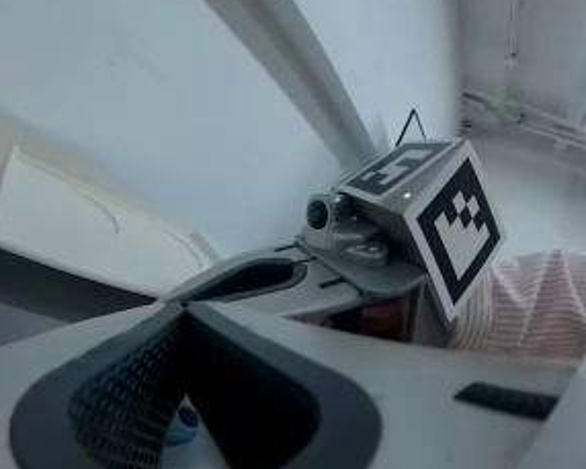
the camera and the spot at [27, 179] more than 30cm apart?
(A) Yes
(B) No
B
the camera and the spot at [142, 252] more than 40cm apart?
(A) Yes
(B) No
B
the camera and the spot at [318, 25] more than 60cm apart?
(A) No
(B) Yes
B
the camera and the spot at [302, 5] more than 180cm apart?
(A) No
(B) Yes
A
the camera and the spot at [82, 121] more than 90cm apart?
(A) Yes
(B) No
B
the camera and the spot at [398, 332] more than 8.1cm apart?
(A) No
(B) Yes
B
